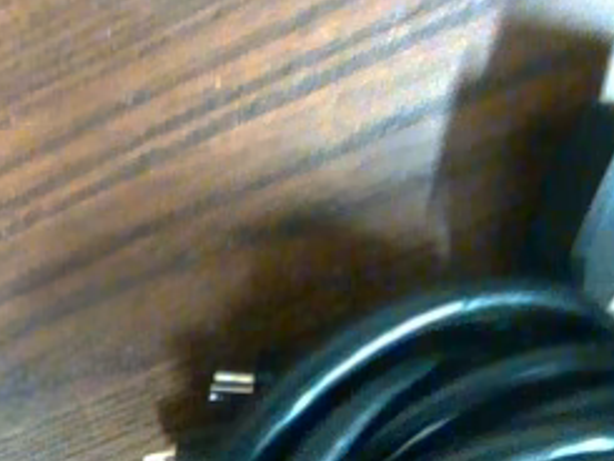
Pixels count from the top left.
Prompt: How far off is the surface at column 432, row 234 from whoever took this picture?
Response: 13.1 centimeters.

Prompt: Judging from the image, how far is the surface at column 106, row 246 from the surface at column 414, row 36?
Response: 5.4 centimeters.

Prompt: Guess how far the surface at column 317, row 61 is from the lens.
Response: 12.1 centimeters.

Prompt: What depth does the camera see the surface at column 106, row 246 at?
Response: 11.8 centimeters.

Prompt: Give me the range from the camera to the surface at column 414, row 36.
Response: 12.4 centimeters.

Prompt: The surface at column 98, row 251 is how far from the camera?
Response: 11.8 centimeters.

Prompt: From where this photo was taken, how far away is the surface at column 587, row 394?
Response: 11.0 centimeters.

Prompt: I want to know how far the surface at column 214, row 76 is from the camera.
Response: 11.7 centimeters.

